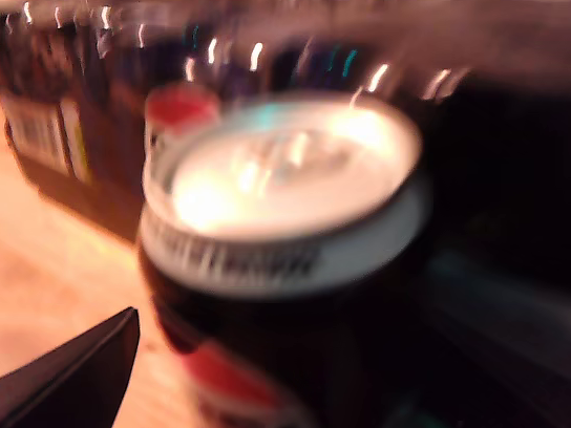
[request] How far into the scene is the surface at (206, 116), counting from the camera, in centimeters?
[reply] 17.2 centimeters.
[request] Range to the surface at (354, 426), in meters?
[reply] 0.099 meters.
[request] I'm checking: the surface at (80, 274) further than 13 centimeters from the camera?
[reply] Yes.
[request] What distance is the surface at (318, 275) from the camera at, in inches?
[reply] 3.1 inches.
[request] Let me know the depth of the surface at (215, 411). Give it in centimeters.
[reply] 10.0 centimeters.
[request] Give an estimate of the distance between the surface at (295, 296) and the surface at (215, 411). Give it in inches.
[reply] 1.5 inches.
